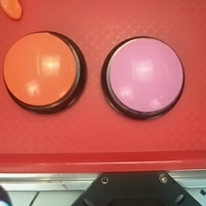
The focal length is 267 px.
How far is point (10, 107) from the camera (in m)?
0.29
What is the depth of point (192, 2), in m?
0.30
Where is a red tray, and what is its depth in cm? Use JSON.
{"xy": [112, 149], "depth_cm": 29.1}
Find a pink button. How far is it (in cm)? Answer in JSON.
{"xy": [143, 77], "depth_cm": 26.1}
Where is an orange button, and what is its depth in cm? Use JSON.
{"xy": [40, 72], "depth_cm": 25.8}
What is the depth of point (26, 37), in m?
0.26
